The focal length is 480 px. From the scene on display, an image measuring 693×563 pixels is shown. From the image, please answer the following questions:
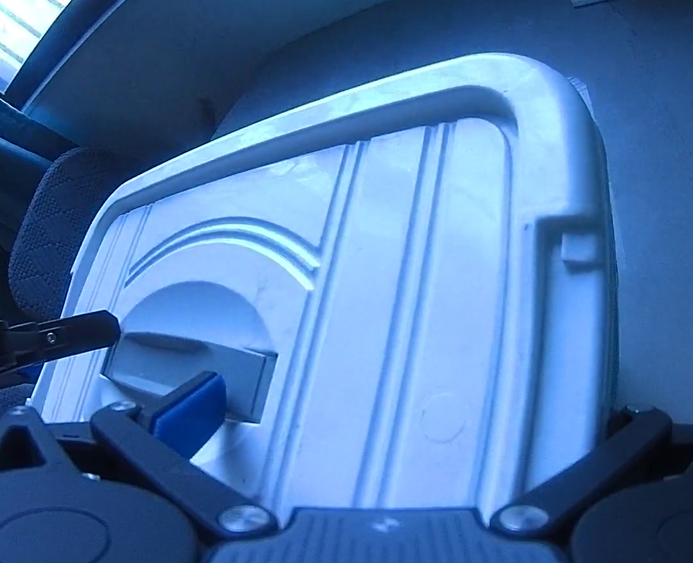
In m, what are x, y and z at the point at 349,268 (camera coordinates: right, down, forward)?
(0.001, -0.003, 0.127)

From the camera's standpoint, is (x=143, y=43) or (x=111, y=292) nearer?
(x=111, y=292)

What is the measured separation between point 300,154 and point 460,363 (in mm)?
93

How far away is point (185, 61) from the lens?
2.360ft

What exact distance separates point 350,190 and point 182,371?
8.0 cm

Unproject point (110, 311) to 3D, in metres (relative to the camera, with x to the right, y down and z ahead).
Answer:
(-0.104, 0.014, 0.191)

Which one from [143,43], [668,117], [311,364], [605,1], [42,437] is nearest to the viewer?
[42,437]

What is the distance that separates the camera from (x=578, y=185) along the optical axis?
9.0 cm

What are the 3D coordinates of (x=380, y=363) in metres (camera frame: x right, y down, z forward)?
(0.008, 0.019, 0.111)

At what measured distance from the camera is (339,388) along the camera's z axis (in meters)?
0.12

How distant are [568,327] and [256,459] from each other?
0.280ft

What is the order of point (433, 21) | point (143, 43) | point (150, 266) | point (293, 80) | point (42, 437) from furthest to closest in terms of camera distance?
point (143, 43)
point (293, 80)
point (433, 21)
point (150, 266)
point (42, 437)

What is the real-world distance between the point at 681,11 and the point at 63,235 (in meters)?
0.92

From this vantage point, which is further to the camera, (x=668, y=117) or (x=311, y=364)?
(x=668, y=117)

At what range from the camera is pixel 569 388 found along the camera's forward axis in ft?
0.27

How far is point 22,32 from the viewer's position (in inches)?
29.44

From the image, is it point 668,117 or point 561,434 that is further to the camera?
point 668,117

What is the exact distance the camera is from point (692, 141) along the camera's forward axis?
0.23 metres

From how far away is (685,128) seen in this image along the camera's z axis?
235mm

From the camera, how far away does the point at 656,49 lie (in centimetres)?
26.4

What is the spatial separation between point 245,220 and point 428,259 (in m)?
0.07

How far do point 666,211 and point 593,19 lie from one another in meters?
0.19

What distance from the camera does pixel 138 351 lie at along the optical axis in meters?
0.17
